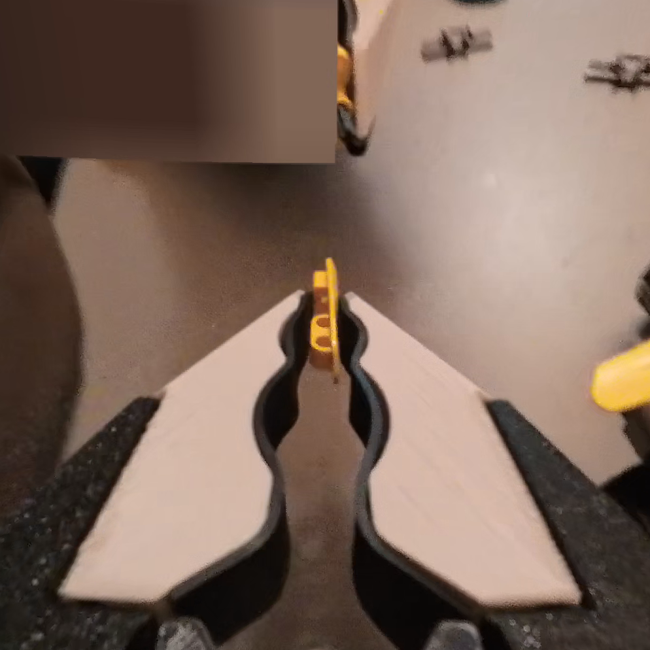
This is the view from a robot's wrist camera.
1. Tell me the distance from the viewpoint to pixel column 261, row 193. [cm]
approx. 27.0 centimeters
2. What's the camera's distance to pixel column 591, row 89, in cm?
approx. 25.9 centimeters
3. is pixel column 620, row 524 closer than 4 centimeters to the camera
no
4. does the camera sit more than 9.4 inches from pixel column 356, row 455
no
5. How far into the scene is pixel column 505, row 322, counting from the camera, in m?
approx. 0.199 meters
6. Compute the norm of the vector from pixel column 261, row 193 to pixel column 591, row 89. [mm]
approx. 168 millimeters
